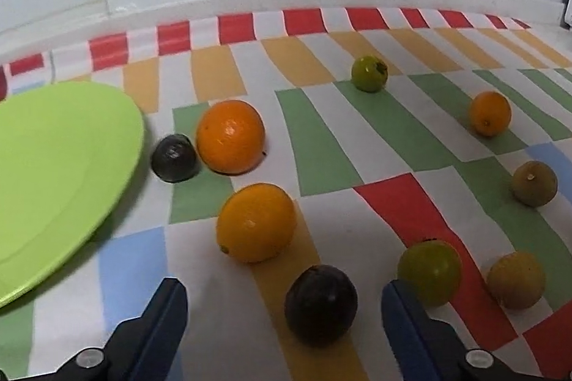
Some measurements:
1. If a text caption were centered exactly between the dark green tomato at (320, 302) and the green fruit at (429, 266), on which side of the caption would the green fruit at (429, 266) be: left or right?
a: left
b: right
b: right
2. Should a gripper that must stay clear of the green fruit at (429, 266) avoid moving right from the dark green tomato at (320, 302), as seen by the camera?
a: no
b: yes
b: yes
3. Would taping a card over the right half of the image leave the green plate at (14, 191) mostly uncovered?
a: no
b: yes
b: yes
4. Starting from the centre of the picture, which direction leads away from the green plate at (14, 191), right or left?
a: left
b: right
b: right
